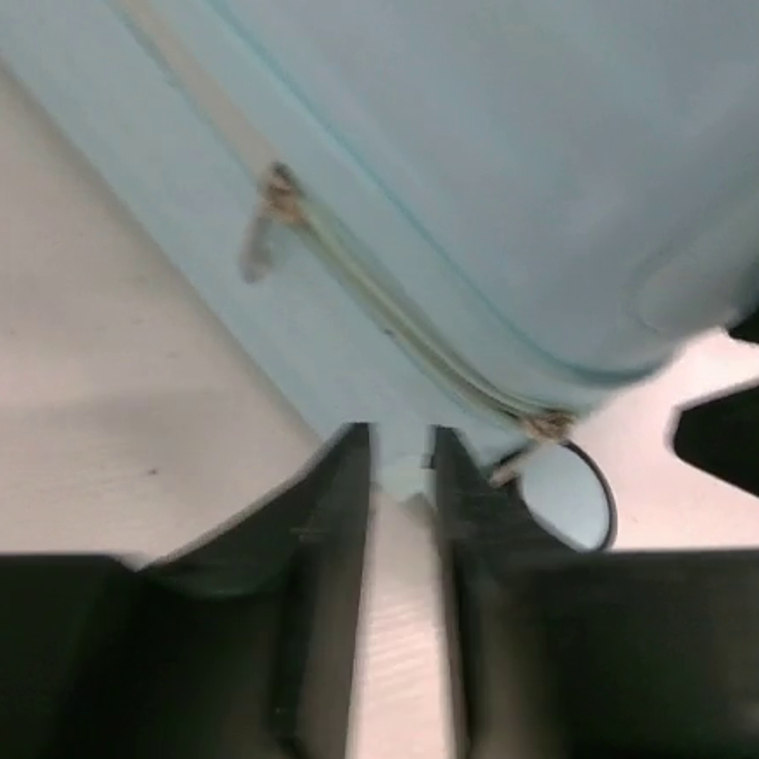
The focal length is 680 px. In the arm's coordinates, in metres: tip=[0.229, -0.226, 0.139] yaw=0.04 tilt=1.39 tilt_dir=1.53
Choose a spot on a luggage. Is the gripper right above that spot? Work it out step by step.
Luggage: pixel (461, 178)
Spot straight below the gripper: (274, 556)
Gap right in the picture ≈ 0.000 m
Gap up in the picture ≈ 0.050 m
Picture right, in the arm's axes = (cos(yaw), sin(yaw)) = (cos(0.04), sin(0.04)) = (0.999, 0.040)
Picture up, in the arm's axes = (-sin(yaw), cos(yaw)) = (-0.040, 0.999)
Move = gap right × picture right + gap up × picture up = 0.000 × (0.999, 0.040) + 0.050 × (-0.040, 0.999) = (-0.002, 0.050) m
Target = tip + move = (0.229, -0.226) + (-0.002, 0.050) = (0.227, -0.176) m
Length of the move = √((-0.002)² + 0.050²) = 0.050 m
Lined up (within 0.02 m)? 0.050 ≥ 0.02, so no
